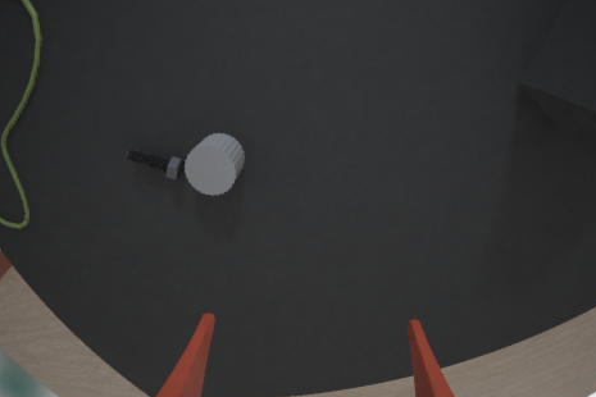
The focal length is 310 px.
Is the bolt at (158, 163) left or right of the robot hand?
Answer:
left
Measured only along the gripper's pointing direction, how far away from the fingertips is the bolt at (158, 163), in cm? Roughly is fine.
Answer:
8
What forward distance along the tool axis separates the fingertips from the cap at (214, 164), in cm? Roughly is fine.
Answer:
7
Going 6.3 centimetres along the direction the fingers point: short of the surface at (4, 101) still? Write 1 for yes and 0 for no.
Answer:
1
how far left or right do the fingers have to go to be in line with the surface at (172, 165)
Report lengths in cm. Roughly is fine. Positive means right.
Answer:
-8
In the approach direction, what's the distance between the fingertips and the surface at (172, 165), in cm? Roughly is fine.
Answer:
8
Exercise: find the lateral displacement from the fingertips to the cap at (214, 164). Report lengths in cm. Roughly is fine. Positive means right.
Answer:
-5
